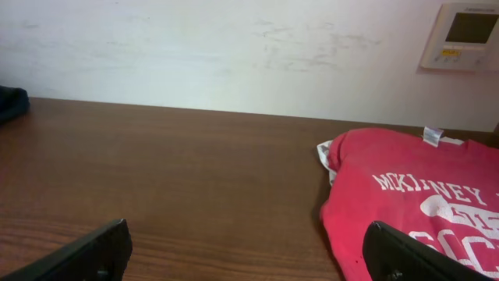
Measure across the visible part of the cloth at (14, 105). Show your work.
Physical size ~ 6.3 cm
Opposite edges: (14, 88), (14, 118)
Size in pixels = 118 - 88 = 30 px
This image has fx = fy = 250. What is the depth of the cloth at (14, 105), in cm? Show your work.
Distance from the camera = focal length * physical size / size in pixels = 250 * 6.3 / 30 = 52.5 cm
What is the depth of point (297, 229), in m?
0.318
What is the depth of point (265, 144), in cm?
50.0
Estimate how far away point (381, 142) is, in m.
0.486
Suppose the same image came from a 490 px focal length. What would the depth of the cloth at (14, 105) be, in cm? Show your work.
Distance from the camera = focal length * physical size / size in pixels = 490 * 6.3 / 30 = 102.9 cm
